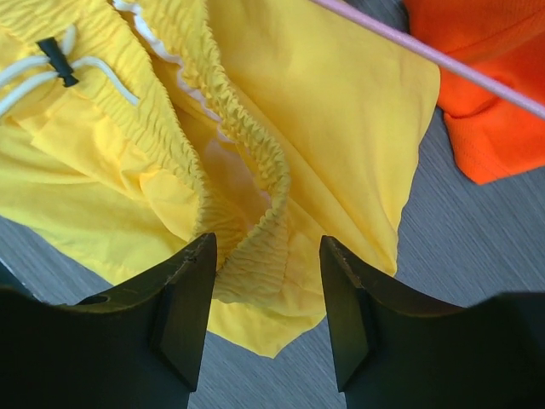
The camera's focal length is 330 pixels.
Between point [112, 297] and the orange garment at [485, 119], the nearer to the camera turns out to be point [112, 297].
The distance from the camera to point [296, 351] comes out to 25.0 cm.
Point [163, 392] lies at roughly 7.9 cm from the camera.
From where the picture was taken, point [55, 275] is about 22.6 cm away.
As the crow flies, the orange garment at [485, 119] to point [155, 250] is 24.8 cm.
